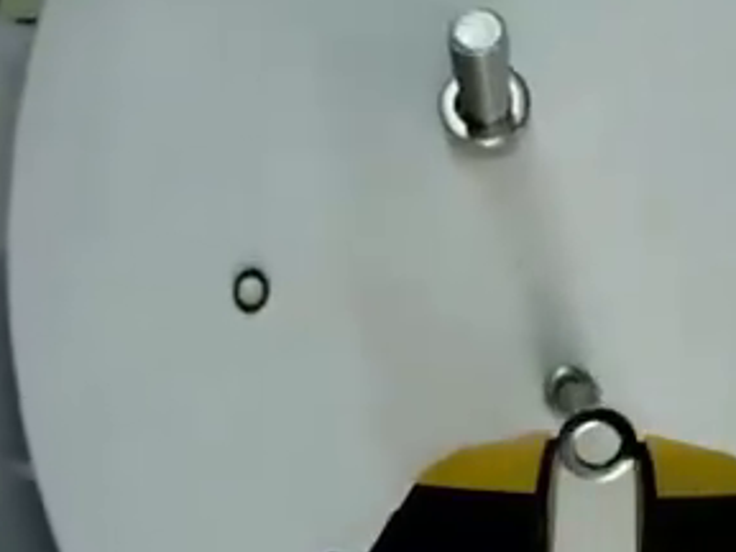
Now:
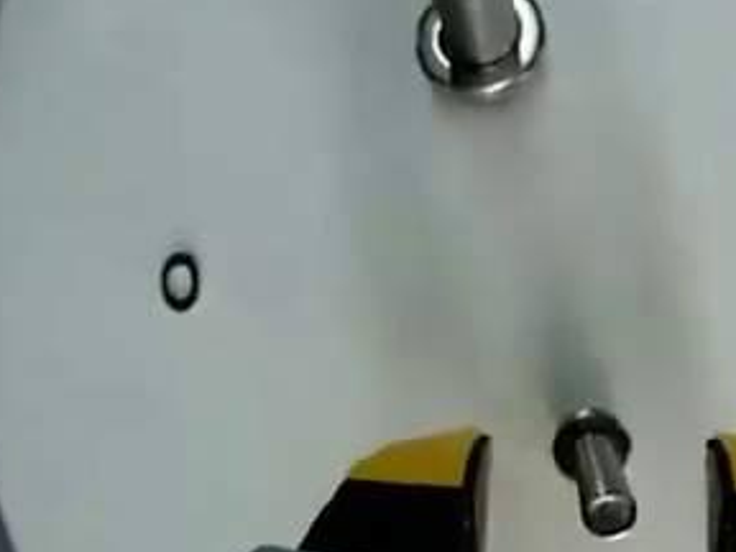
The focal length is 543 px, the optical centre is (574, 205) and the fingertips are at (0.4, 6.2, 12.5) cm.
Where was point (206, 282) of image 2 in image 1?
[273, 294]
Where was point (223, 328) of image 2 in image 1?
[290, 337]
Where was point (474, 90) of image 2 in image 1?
[481, 142]
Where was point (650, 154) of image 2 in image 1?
[610, 184]
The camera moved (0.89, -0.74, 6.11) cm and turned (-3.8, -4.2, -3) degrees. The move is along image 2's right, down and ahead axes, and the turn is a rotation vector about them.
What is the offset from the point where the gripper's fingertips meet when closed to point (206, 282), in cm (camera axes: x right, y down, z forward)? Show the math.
In image 1: (273, 294)
Lens distortion: too large to triangulate
Depth ≈ 14.4 cm
Right of the camera ≈ -11.8 cm
Down from the camera ≈ 2.4 cm
From the fingertips = (right, down, depth) − fingertips = (-11.8, 2.4, 14.4) − (0.4, 6.2, 12.5) = (-12.2, -3.8, 1.9) cm
Is that point where the fingertips would close? no
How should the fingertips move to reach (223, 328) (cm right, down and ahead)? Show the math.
In image 1: (290, 337)
Lens distortion: too large to triangulate
Depth ≈ 14.1 cm
Right of the camera ≈ -11.0 cm
Down from the camera ≈ 3.8 cm
From the fingertips = (right, down, depth) − fingertips = (-11.0, 3.8, 14.1) − (0.4, 6.2, 12.5) = (-11.4, -2.4, 1.6) cm
Is that point where the fingertips would close? no
